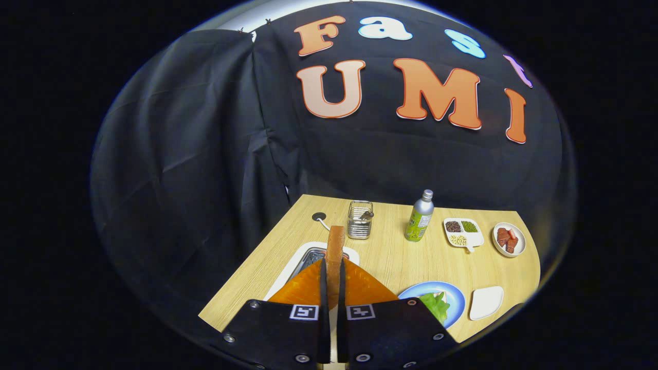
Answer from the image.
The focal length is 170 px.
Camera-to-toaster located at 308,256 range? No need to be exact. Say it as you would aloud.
twenty-nine centimetres
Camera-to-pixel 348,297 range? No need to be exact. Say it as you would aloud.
eight centimetres
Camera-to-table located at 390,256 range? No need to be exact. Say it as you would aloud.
forty-four centimetres
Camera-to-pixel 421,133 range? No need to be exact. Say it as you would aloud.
fifty-seven centimetres
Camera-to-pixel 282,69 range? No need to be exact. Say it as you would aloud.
fifty-nine centimetres
